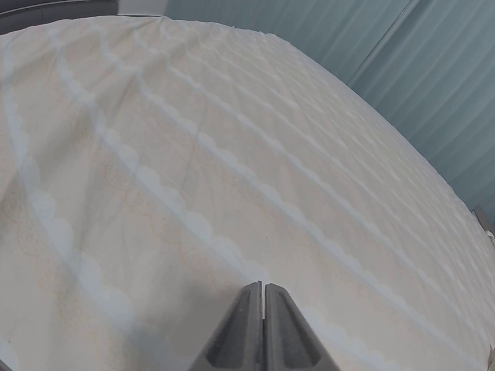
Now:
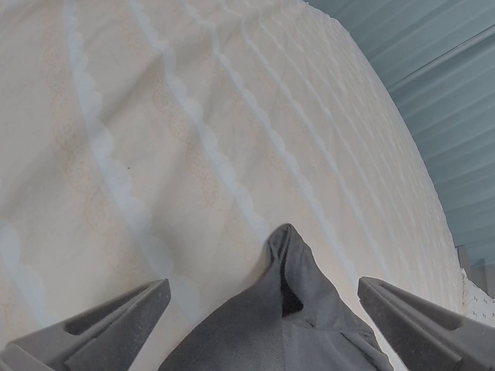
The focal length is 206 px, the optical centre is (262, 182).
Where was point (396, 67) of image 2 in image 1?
[348, 58]
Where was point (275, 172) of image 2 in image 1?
[202, 273]
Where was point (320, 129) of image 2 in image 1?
[268, 172]
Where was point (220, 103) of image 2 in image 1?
[104, 204]
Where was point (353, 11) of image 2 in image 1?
[288, 20]
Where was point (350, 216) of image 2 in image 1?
[339, 273]
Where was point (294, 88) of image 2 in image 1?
[220, 132]
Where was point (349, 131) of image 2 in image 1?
[312, 153]
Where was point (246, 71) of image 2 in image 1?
[144, 139]
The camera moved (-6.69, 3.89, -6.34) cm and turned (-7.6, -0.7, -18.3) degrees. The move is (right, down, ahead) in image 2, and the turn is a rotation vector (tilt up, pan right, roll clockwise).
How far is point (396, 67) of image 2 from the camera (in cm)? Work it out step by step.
Same point in image 1: (348, 58)
Lens distortion: too large to triangulate
Depth ≈ 100.5 cm
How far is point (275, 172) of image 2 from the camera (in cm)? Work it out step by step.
Same point in image 1: (202, 273)
Lens distortion: too large to triangulate
Depth ≈ 20.0 cm
